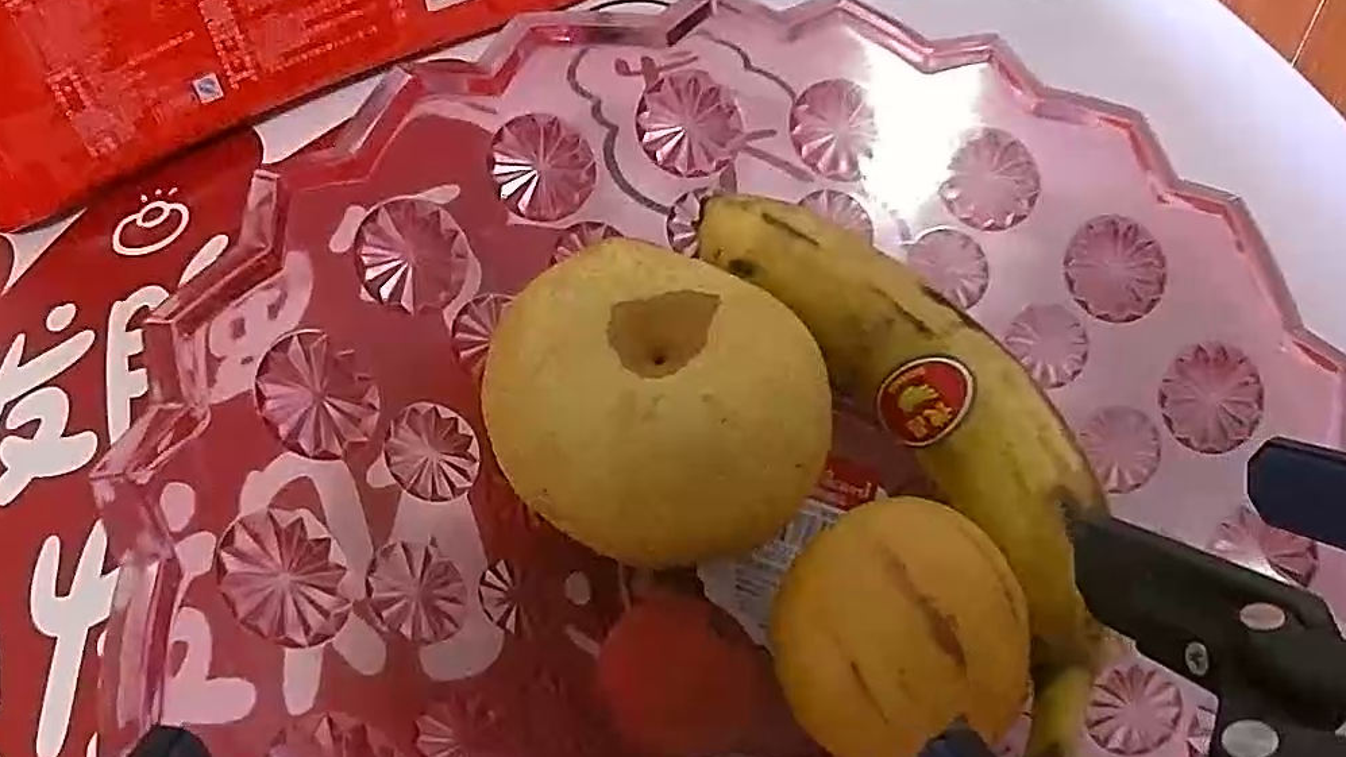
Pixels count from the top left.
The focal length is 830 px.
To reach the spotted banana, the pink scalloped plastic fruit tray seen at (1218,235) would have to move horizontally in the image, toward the left.
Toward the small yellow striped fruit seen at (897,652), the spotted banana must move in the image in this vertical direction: down.
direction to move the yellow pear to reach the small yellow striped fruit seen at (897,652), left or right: right
